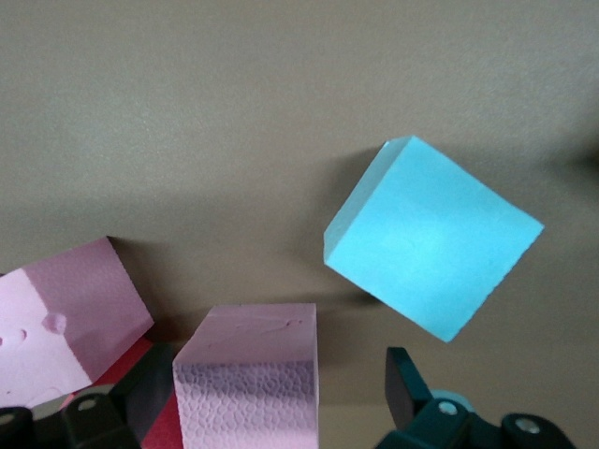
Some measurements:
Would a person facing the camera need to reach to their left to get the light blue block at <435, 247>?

yes

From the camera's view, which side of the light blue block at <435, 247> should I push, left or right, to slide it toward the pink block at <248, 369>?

right

